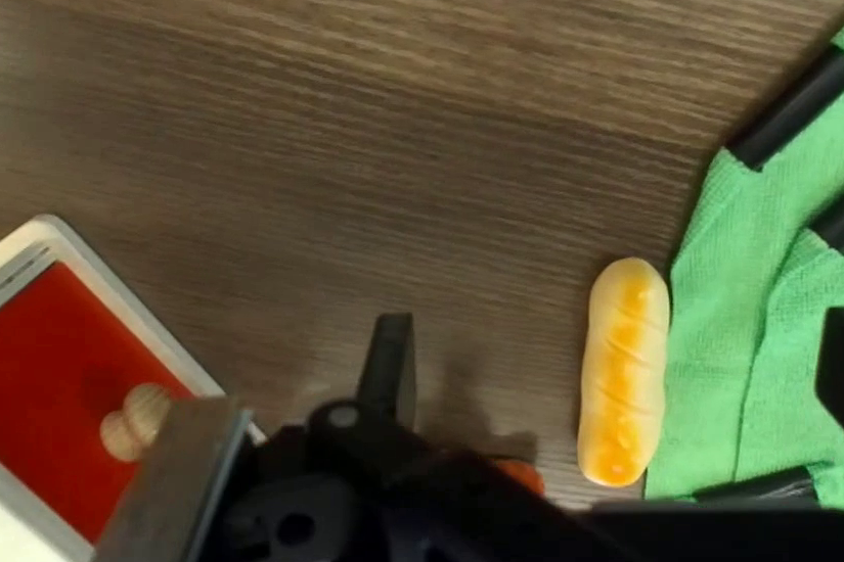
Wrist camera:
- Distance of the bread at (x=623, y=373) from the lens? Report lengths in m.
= 0.293
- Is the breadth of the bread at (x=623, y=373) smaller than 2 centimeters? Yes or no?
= No.
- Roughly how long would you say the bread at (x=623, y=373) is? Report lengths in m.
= 0.096
